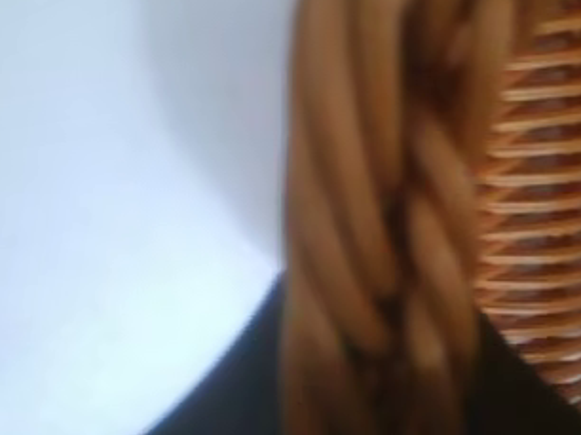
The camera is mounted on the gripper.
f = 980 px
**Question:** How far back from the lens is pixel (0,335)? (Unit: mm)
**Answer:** 210 millimeters

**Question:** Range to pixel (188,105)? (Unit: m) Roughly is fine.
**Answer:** 0.19 meters

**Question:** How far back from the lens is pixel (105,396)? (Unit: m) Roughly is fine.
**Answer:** 0.22 meters

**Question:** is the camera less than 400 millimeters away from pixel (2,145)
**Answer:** yep

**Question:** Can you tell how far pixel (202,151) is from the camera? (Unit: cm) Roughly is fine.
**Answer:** 20 centimeters

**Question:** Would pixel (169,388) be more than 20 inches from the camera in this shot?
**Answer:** nope

